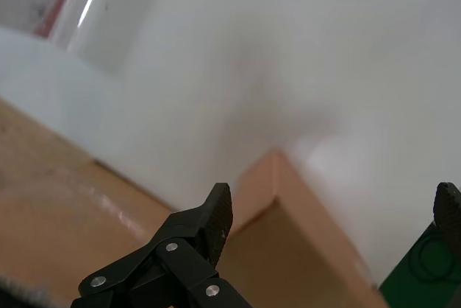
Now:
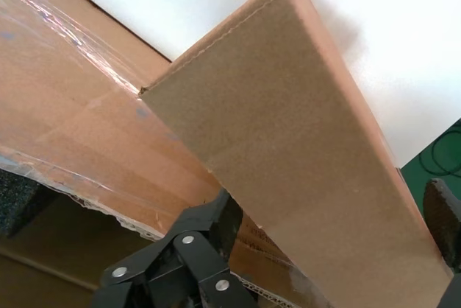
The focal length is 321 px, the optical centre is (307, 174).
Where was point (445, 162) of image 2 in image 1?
[433, 267]
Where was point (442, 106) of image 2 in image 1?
[405, 226]
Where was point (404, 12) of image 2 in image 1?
[359, 163]
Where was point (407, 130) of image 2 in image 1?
[381, 249]
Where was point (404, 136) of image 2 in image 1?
[380, 254]
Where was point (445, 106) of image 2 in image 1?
[408, 226]
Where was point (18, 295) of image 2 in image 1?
out of view
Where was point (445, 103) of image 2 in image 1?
[406, 223]
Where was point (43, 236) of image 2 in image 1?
out of view
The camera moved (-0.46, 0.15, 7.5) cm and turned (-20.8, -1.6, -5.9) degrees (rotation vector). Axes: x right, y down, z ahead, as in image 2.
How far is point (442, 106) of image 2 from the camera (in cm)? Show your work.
Match in image 1: (405, 226)
Lens distortion: small
With the camera's turn undone = (405, 226) rotated by (20.8, 1.6, 5.9) degrees = (415, 119)
Parallax in x = 415 - 442 = -27 px
Pixels from centre = 415 - 307 = 108 px
Depth = (focal length * move right - pixels from centre * move ahead) / parallax = (321 * (-0.46) - 108 * 7.5) / (-27) = (-147.66 - 810) / (-27) = -957.66 / (-27) = 35.5 cm
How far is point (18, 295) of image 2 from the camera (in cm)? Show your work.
Match in image 1: out of view, so can't triangulate
Depth by eye ~ 34.7 cm
